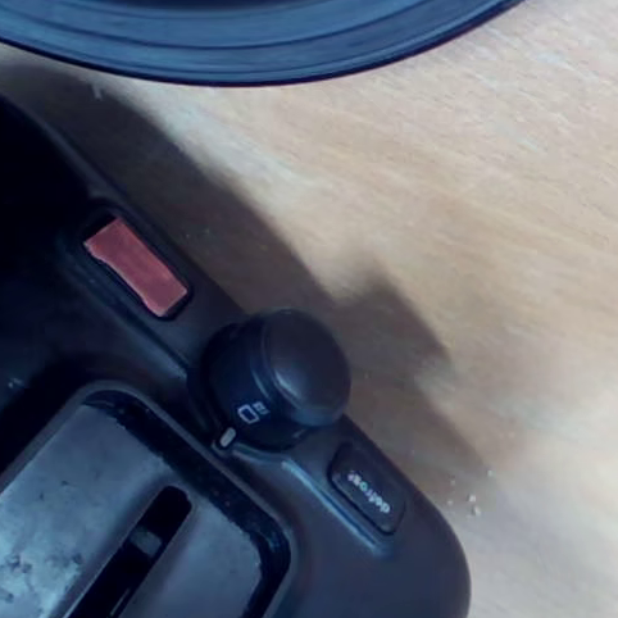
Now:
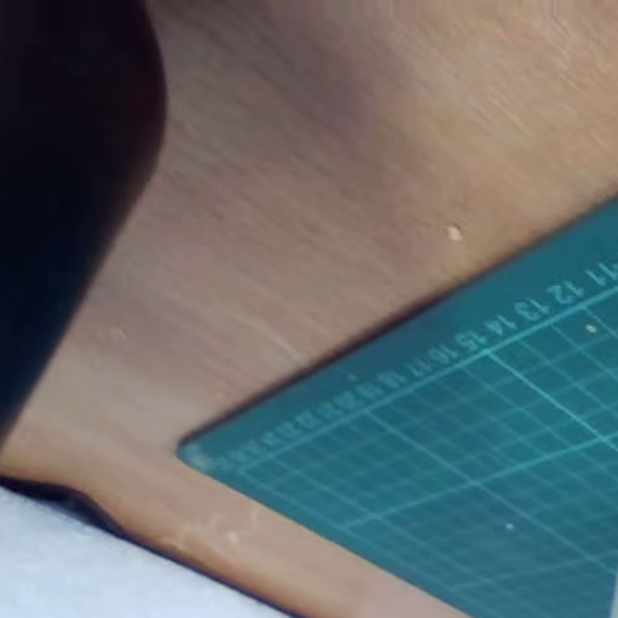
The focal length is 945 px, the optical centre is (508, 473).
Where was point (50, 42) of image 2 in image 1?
[422, 577]
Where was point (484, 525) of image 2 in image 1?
out of view
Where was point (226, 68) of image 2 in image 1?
[495, 551]
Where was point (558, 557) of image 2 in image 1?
out of view
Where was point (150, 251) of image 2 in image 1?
out of view
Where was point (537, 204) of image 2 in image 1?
out of view
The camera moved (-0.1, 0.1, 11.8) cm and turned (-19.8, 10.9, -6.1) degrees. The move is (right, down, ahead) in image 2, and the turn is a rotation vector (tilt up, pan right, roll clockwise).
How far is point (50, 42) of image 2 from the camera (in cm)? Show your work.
Same point in image 1: (422, 577)
Lens distortion: too large to triangulate
Depth by eye: about 17.4 cm
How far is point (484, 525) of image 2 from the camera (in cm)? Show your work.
Same point in image 1: out of view, so can't triangulate
Depth by eye: about 44.0 cm
